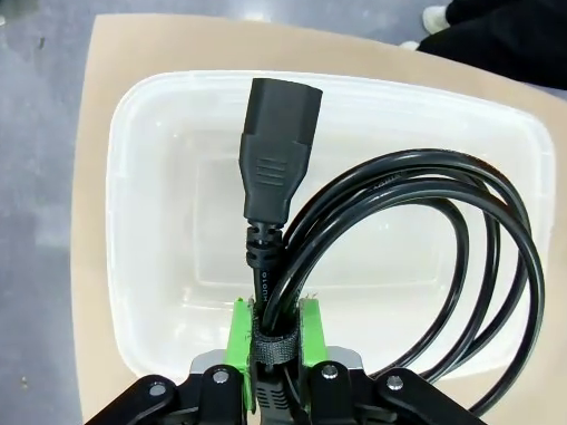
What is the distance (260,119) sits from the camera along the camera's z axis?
11.8cm

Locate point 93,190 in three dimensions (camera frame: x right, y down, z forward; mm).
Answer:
(-175, -21, 343)

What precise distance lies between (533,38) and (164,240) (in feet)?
2.532

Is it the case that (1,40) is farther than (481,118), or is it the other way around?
(1,40)

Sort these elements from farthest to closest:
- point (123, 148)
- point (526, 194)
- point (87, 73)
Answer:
point (87, 73), point (526, 194), point (123, 148)

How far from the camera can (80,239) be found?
34.8cm

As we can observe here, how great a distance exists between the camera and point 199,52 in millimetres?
343

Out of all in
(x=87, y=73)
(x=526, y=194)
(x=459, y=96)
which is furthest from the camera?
(x=87, y=73)

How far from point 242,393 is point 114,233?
0.579ft

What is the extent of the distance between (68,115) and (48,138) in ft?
0.333

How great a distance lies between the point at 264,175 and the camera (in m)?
0.121

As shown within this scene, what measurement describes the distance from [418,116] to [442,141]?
72mm

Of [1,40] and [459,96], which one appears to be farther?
[1,40]

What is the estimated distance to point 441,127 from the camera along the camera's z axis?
32.2 cm

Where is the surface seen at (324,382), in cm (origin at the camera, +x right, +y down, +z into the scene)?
(1.1, 4.6, 10.3)

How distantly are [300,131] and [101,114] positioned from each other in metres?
0.285

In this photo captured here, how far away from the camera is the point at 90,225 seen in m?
0.347

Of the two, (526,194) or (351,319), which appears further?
(351,319)

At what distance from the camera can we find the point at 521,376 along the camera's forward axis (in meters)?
0.438

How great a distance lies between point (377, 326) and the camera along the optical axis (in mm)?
382

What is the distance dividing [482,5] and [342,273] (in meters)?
0.921

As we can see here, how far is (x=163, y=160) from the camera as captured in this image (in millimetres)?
308

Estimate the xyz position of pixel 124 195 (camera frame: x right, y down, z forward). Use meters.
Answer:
(-0.105, -0.011, 0.253)
